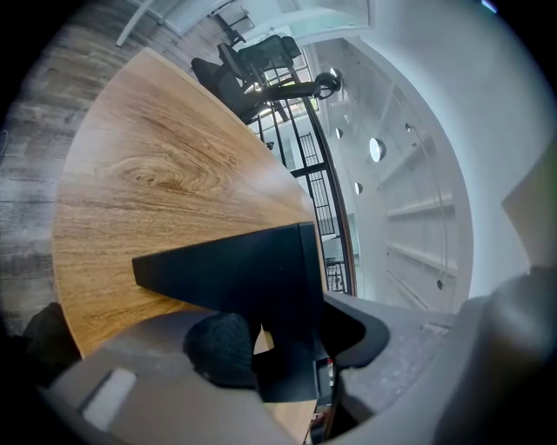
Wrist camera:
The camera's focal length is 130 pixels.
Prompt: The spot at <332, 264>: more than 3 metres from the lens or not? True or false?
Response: True

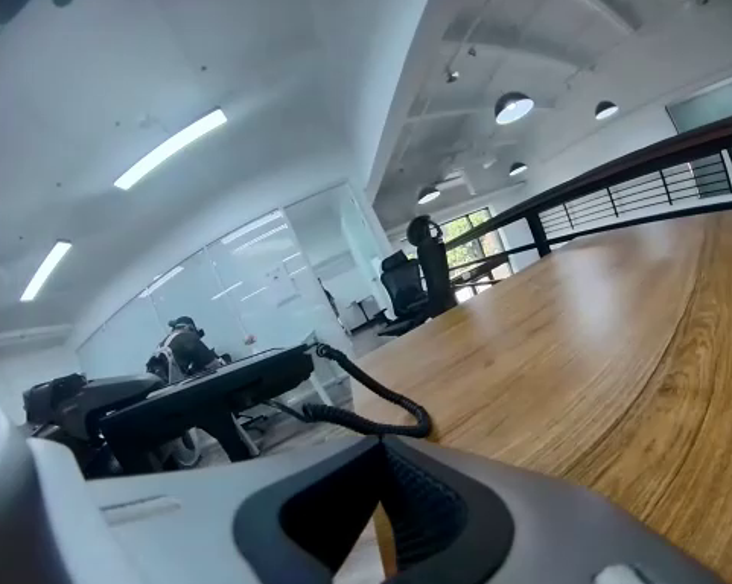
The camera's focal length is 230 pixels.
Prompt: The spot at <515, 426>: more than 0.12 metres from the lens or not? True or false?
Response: True

